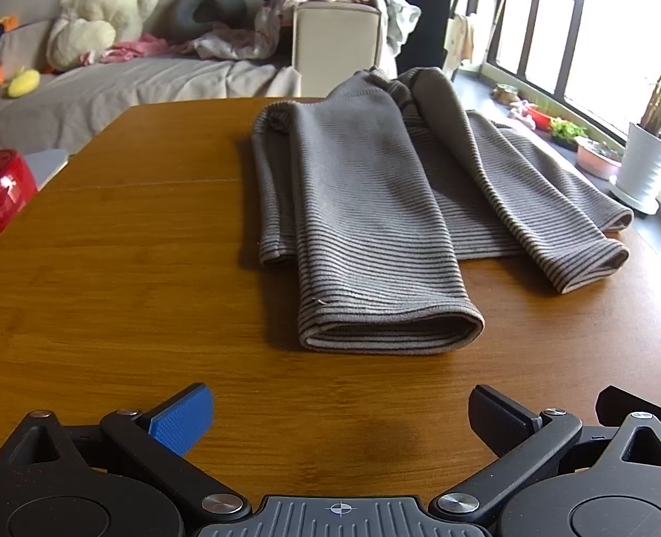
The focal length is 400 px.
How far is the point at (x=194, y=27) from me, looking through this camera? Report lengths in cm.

about 130.6 centimeters

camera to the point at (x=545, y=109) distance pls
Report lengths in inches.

about 104.1 inches

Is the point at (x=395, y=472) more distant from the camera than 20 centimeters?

no

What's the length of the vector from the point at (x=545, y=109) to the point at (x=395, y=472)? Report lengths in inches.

about 129.2 inches

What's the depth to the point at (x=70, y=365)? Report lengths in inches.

about 6.6 inches

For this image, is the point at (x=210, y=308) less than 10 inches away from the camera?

yes

